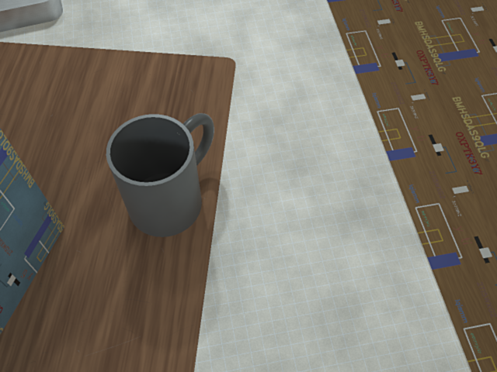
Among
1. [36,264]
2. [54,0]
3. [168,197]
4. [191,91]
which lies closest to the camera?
[168,197]

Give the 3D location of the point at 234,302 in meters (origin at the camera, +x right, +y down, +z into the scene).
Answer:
(-0.011, 0.098, 0.449)

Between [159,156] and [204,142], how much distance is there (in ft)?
0.14

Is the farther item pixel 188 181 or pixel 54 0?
pixel 54 0

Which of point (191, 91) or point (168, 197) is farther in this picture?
point (191, 91)

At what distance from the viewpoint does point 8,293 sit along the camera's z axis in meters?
0.43

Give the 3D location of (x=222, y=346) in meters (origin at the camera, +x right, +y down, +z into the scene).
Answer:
(-0.021, 0.129, 0.431)

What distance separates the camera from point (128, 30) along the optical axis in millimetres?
612

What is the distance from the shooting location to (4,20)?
0.60m

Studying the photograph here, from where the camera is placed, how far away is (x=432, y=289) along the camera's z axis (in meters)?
0.46

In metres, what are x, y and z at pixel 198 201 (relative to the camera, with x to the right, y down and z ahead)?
(-0.044, 0.013, 0.476)

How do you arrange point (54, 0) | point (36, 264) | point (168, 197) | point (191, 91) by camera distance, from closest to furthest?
1. point (168, 197)
2. point (36, 264)
3. point (191, 91)
4. point (54, 0)

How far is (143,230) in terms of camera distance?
0.48m

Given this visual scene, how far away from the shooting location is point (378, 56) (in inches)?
71.19

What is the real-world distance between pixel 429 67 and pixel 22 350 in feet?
5.42

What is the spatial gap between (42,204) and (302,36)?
13.38 inches

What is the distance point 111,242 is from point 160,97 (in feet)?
0.55

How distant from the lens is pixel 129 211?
463 millimetres

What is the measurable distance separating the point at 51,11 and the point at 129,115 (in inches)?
6.81

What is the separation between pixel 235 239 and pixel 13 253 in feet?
0.60

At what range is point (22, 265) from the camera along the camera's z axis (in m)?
0.44

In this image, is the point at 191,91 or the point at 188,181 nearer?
the point at 188,181

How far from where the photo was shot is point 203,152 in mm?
493
